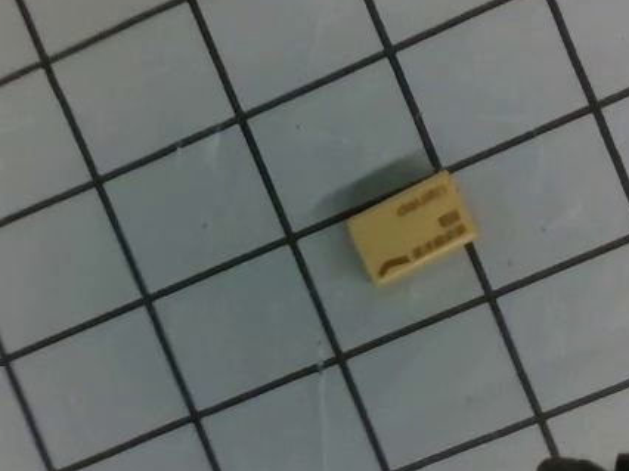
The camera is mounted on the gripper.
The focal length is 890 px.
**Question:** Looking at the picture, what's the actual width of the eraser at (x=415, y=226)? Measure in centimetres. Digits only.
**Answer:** 2.2

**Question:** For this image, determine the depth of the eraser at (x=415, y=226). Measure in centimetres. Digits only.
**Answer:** 26.8

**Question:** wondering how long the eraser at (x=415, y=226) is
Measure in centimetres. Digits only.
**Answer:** 3.4

